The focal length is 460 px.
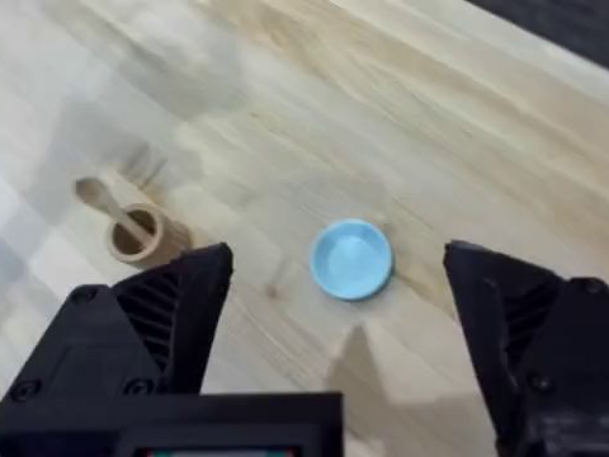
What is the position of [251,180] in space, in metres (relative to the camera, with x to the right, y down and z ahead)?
(-0.056, -0.052, 0.506)

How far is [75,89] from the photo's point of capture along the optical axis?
0.597 meters

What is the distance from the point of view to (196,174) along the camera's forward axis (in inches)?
20.59

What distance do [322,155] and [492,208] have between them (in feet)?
0.602

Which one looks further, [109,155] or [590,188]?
[109,155]

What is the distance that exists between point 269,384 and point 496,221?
10.45 inches

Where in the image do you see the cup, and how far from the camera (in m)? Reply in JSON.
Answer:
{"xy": [137, 234], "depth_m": 0.466}

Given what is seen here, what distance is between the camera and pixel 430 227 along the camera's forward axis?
0.450m

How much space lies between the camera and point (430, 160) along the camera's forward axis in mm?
473

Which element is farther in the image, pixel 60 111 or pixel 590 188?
pixel 60 111

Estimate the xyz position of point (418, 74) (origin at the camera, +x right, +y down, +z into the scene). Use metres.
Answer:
(0.127, -0.173, 0.509)

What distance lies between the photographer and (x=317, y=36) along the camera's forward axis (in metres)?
0.552

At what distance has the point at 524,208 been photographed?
437mm

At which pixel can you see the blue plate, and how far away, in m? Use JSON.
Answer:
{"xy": [350, 259], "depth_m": 0.451}

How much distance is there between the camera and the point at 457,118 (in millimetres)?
483

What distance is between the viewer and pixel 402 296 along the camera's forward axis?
0.435 metres

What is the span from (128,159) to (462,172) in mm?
372

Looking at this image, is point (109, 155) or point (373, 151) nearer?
point (373, 151)

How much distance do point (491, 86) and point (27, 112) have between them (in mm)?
557
